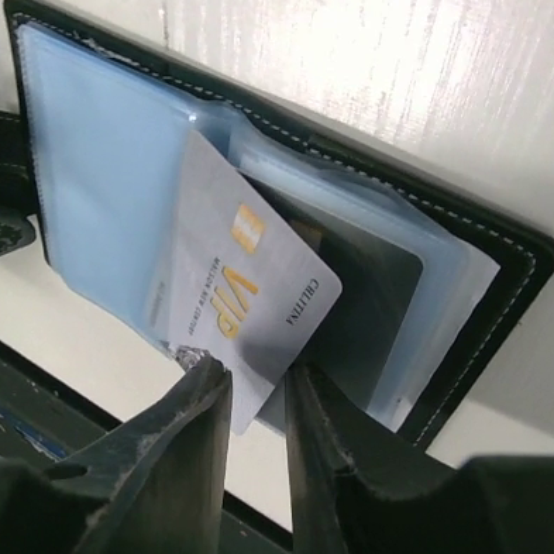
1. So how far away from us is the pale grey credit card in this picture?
0.138 meters
